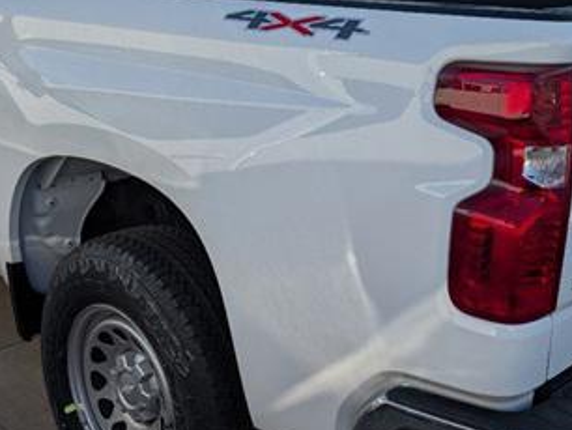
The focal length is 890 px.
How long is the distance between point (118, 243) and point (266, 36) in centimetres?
77

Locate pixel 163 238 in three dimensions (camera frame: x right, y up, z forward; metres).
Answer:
(-0.32, -0.06, 2.34)

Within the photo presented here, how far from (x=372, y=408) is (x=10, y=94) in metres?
1.48

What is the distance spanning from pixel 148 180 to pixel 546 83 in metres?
1.04

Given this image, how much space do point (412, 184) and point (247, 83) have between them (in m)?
0.49

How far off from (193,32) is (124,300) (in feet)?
2.38

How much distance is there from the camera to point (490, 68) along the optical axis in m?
1.61

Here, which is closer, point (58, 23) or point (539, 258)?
point (539, 258)

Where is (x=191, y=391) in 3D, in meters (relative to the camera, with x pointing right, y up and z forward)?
(-0.23, -0.43, 2.21)

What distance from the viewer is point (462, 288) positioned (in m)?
1.69

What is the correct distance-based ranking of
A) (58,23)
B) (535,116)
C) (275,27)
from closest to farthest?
(535,116), (275,27), (58,23)

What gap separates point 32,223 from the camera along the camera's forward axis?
2.88 m

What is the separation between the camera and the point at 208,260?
2.30 metres

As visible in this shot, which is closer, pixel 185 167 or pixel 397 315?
pixel 397 315

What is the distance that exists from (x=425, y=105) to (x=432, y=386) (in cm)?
56

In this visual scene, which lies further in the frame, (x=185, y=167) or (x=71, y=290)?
(x=71, y=290)

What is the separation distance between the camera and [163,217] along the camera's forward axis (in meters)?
2.58

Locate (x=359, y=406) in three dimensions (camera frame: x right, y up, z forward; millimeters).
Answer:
(154, -397, 1894)

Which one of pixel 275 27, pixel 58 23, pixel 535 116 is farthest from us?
pixel 58 23

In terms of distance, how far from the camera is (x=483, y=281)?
167 centimetres

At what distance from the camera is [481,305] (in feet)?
5.55

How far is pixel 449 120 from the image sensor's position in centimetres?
164

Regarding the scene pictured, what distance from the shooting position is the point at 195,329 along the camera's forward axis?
7.17 feet
